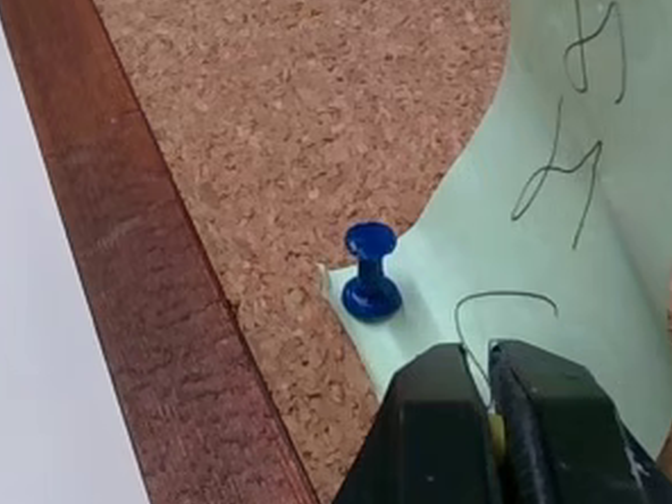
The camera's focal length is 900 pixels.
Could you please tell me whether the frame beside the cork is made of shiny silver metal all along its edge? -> No, the frame beside the cork is reddish-brown and looks like wood.
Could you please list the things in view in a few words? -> Cork board, wooden frame, blue pushpin, pale green paper, black gripper fingers
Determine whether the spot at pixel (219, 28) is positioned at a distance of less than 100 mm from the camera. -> No.
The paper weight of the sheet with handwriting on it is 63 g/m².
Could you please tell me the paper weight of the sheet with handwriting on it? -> 63 g/m²
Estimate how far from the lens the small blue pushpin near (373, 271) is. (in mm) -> About 113 mm.
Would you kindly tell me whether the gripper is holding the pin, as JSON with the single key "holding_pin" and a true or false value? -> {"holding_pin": false}
